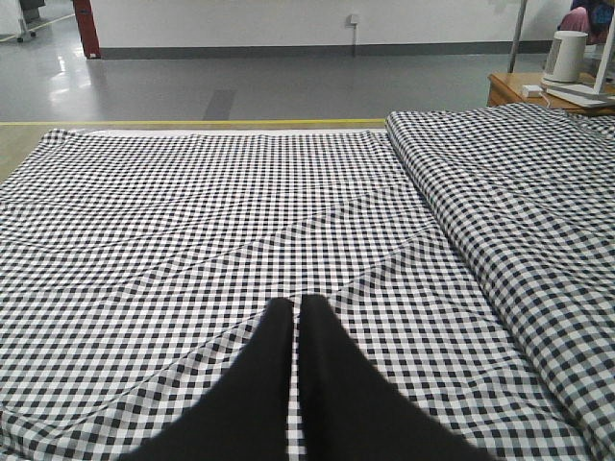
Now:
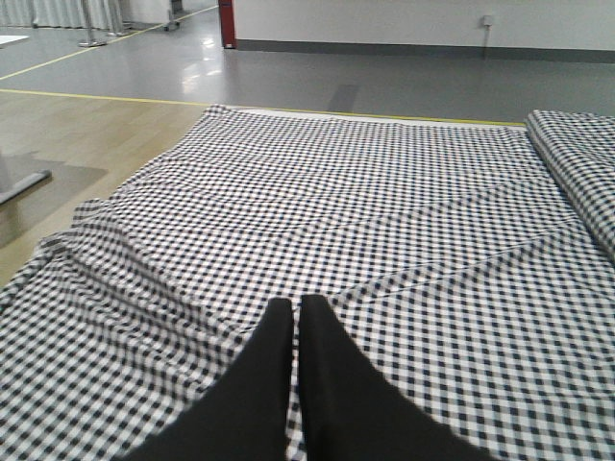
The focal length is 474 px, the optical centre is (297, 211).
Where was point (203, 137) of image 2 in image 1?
[37, 171]
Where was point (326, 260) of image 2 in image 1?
[175, 312]
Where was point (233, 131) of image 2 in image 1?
[75, 159]
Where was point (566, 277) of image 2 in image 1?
[427, 291]
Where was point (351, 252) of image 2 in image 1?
[205, 296]
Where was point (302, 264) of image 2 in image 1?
[146, 322]
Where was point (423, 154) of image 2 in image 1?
[288, 167]
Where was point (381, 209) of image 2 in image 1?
[243, 238]
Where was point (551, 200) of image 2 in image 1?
[411, 205]
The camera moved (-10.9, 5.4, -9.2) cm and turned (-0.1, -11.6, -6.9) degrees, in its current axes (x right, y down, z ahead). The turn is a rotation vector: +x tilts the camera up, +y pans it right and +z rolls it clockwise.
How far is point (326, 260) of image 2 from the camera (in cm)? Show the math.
Match in image 1: (175, 312)
Lens distortion: small
With the camera's turn undone = (175, 312) rotated by (0.1, 11.6, 6.9) degrees = (263, 299)
Disparity in x = 263 - 326 = -63 px
Pixels from centre = 263 - 297 = -34 px
Depth = (focal length * move right - pixels from centre * move ahead) / disparity = (474 * (-10.9) - (-34) * (-9.2)) / (-63) = (-5166.6 - 312.8) / (-63) = -5479.4 / (-63) = 87.0 cm
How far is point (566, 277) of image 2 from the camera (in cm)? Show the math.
Match in image 1: (427, 291)
Lens distortion: small
With the camera's turn undone = (427, 291) rotated by (0.1, 11.6, 6.9) degrees = (526, 319)
Disparity in y = 319 - 277 = 42 px
Pixels from centre = 319 - 211 = 108 px
Depth = (focal length * move down - pixels from centre * move ahead) / disparity = (474 * 5.4 - 108 * (-9.2)) / 42 = (2559.6 - (-993.6)) / 42 = 3553.2 / 42 = 84.6 cm
